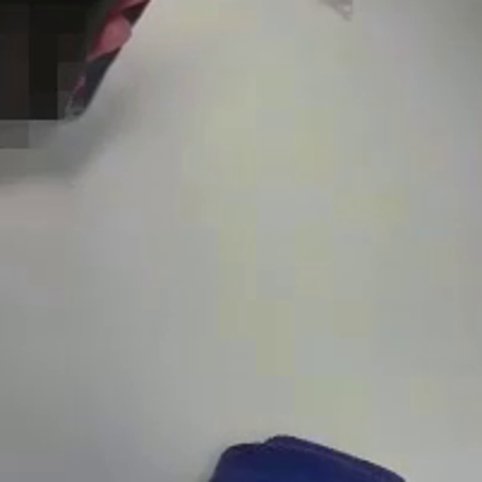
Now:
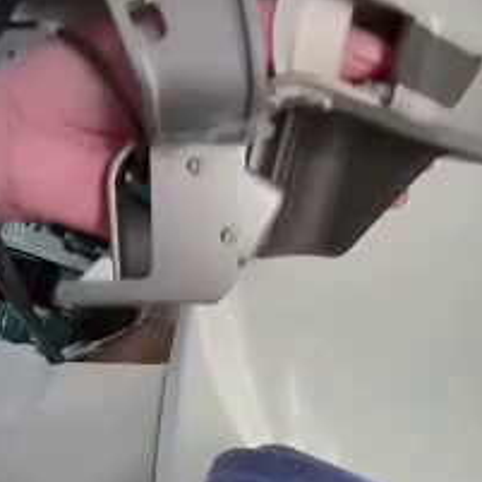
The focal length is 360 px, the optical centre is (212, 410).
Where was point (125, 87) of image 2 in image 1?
moved
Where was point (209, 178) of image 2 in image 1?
moved
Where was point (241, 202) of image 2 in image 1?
moved
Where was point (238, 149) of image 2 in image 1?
moved
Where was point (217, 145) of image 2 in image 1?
moved
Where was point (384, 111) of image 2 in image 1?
moved
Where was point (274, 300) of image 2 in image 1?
out of view
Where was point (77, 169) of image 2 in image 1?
moved
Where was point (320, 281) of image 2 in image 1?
out of view
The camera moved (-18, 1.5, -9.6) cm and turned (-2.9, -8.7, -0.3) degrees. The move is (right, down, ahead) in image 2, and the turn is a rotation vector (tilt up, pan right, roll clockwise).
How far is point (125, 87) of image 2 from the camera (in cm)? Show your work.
Match in image 1: it moved, so can't triangulate
Depth by eye ≈ 7.4 cm
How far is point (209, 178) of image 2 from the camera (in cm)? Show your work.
Match in image 1: it moved, so can't triangulate
Depth by eye ≈ 9.1 cm
